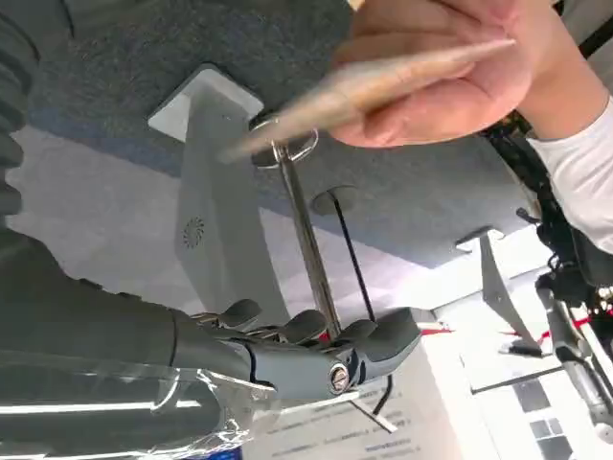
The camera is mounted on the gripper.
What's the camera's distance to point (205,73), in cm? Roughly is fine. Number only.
132
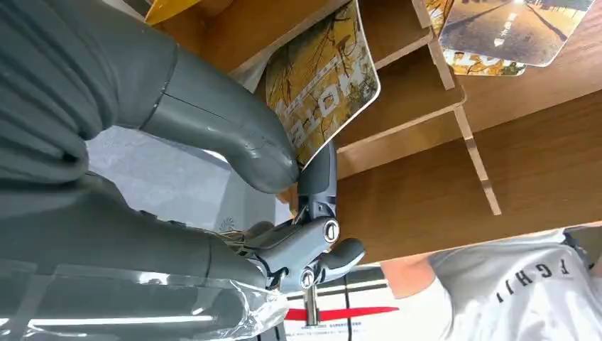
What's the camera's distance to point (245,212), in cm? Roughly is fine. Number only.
132
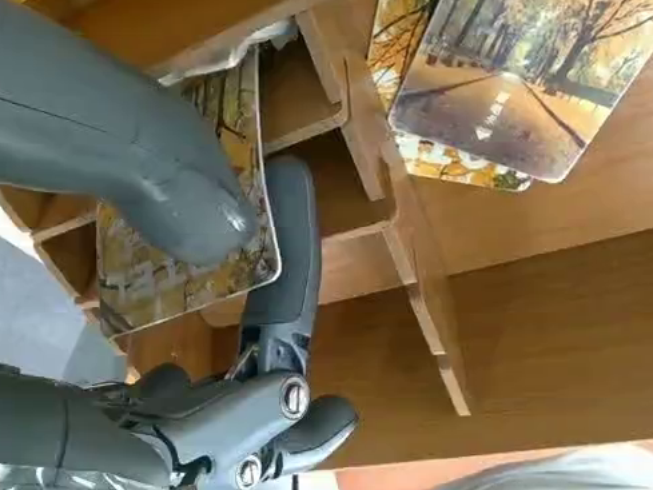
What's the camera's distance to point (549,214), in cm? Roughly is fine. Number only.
19
